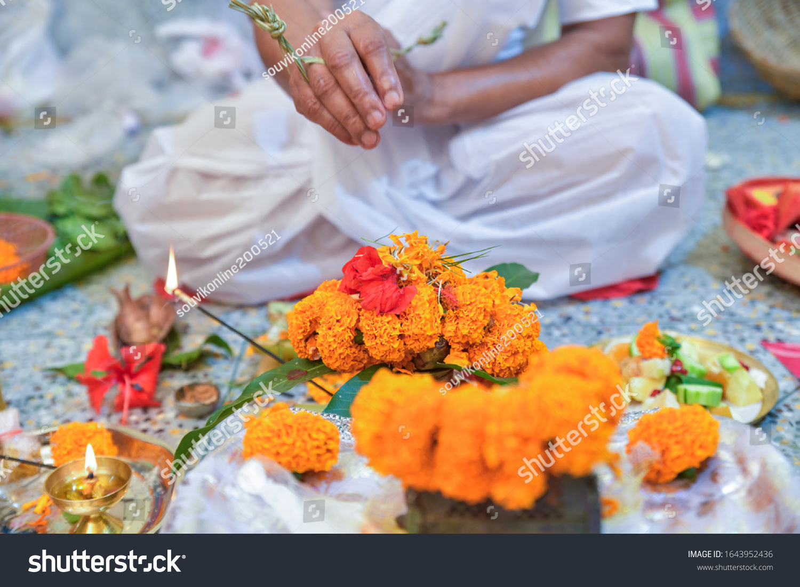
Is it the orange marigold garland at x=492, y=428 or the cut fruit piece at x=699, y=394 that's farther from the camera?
The cut fruit piece.
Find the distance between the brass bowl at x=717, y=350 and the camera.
46.3 in.
